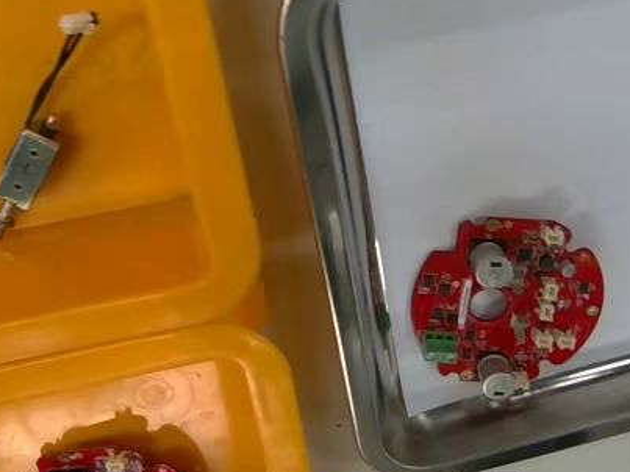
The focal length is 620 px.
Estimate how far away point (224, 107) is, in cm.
17.6
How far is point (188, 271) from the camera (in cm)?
20.5
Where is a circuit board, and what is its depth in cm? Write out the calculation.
Pixel: (527, 294)
Opposite edges: (413, 287), (599, 313)
Apparent span = √((599 − 413)² + (313 − 287)²) = 188 px
Actual span ≈ 9.1 cm
Distance = focal length × actual span ÷ apparent span = 620 × 9.1 ÷ 188 = 30.0 cm
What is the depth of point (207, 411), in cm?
30.0
